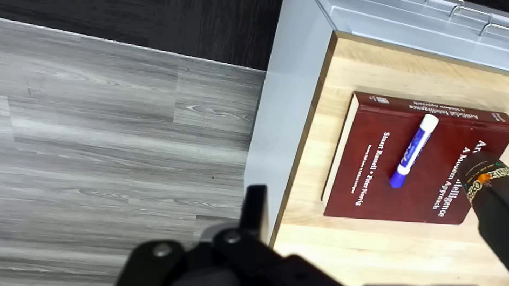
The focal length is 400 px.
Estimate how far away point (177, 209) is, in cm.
174.4
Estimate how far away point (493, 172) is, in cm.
52.7
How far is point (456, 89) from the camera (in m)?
0.558
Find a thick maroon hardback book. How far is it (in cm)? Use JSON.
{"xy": [439, 161], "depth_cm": 57.9}
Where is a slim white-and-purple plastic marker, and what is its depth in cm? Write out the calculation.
Location: (413, 148)
Endpoints: (394, 188), (433, 115)
Size in pixels = √((433 − 394)² + (188 − 115)²) = 83 px
Physical size ≈ 12.1 cm
Depth = focal length × physical size ÷ size in pixels = 400 × 12.1 ÷ 83 = 58.3 cm
